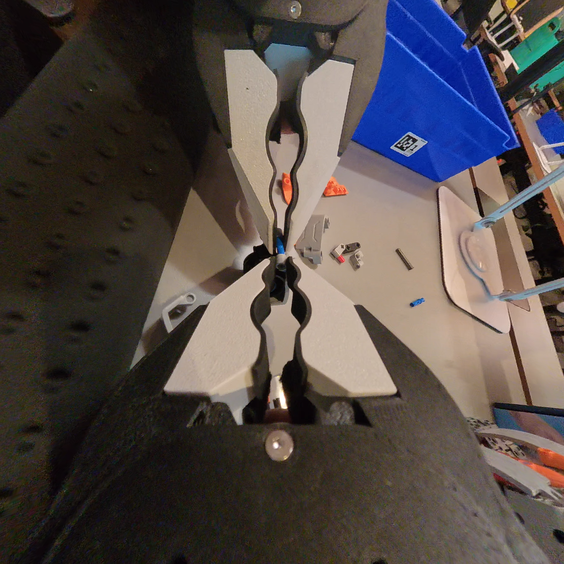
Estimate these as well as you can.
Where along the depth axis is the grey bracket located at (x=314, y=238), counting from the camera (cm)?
21.5 centimeters
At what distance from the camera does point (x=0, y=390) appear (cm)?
9.8 centimeters
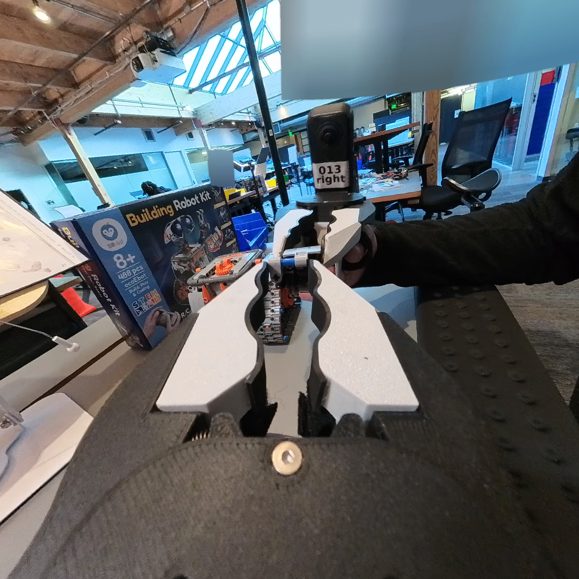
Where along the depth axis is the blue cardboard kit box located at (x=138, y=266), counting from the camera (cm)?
38.2 centimeters
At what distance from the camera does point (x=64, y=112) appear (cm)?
492.6 centimeters
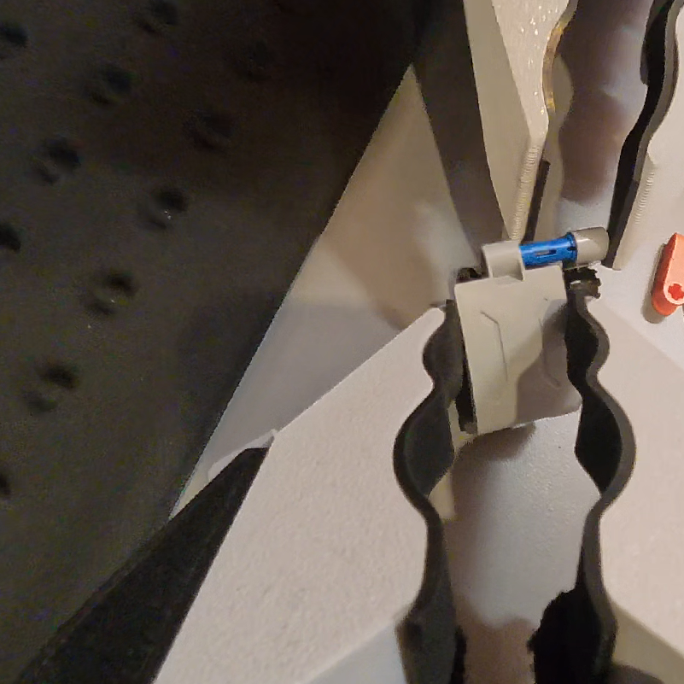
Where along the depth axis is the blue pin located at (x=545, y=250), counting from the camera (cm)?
14.3 centimeters
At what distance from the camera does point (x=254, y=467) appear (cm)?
9.4 centimeters
